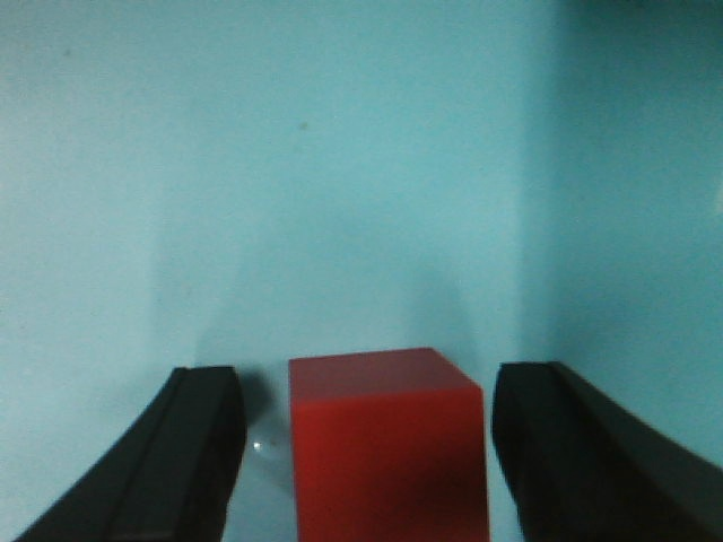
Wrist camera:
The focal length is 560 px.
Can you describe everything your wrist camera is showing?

A red block sits between two dark gripper fingers at the bottom of the view. Behind it is a plain pale blue surface with a few tiny specks, and it turns a darker teal towards the right. The picture is somewhat blurry.

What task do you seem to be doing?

Picking up or placing a block

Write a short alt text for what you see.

A red block between two dark gripper fingers against a pale blue surface.

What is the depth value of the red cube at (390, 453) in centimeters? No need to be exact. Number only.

11

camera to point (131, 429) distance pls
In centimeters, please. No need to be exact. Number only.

9

